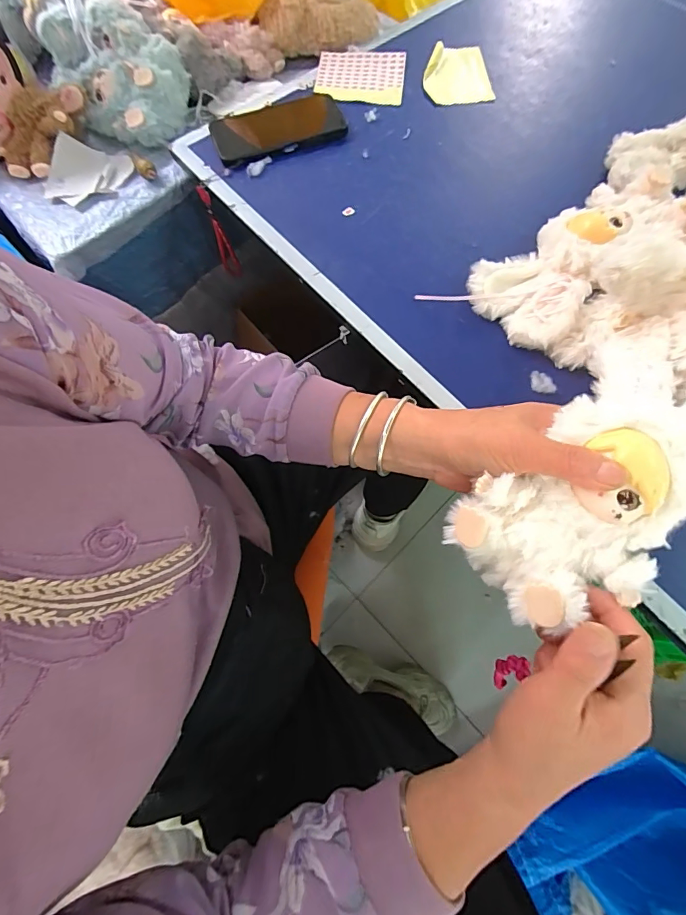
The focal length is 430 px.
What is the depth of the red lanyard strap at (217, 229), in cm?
60.8
